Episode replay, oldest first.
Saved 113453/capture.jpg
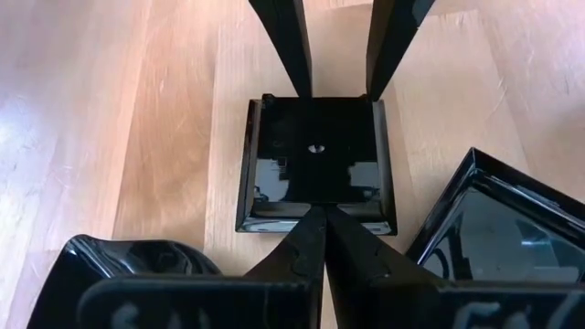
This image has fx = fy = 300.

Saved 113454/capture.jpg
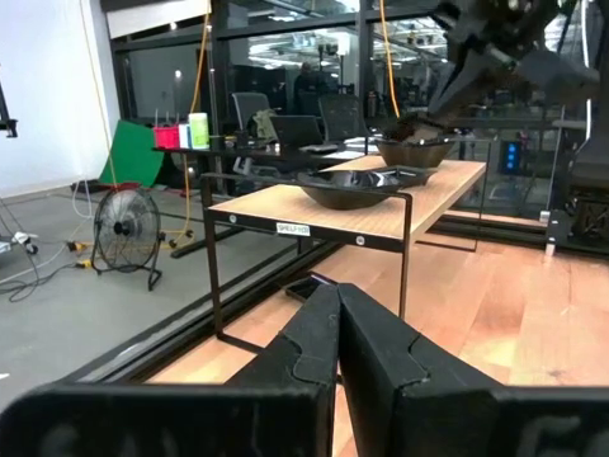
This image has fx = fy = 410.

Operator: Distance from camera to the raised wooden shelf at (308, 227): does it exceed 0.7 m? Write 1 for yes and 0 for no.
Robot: 0
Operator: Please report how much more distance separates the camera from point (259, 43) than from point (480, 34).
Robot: Roughly 3.429 m
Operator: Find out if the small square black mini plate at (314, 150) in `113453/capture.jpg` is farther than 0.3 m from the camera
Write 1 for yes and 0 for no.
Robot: 0
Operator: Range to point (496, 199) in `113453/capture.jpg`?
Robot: Roughly 0.111 m
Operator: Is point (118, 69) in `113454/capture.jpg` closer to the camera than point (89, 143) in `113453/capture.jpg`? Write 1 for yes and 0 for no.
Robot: 0
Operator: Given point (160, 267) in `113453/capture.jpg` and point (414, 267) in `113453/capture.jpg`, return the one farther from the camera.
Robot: Point (160, 267) in `113453/capture.jpg`
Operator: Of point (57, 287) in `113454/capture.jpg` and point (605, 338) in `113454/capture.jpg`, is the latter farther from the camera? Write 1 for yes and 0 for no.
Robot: 0
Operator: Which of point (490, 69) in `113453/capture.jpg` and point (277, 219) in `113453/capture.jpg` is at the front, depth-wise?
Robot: Point (277, 219) in `113453/capture.jpg`
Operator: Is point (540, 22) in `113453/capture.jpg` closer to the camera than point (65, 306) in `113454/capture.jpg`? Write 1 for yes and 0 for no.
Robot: 1
